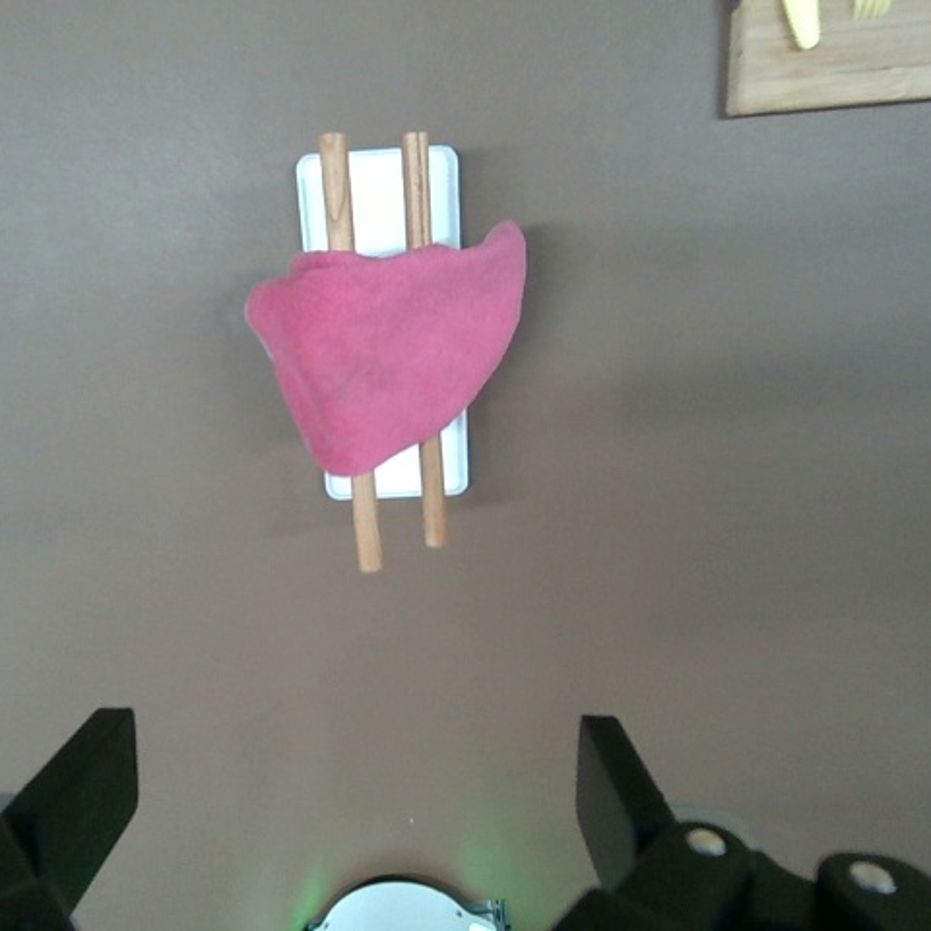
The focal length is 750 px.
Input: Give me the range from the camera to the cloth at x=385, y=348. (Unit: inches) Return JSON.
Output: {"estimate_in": 16.0}
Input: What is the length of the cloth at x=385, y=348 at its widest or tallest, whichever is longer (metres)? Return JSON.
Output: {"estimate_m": 0.152}
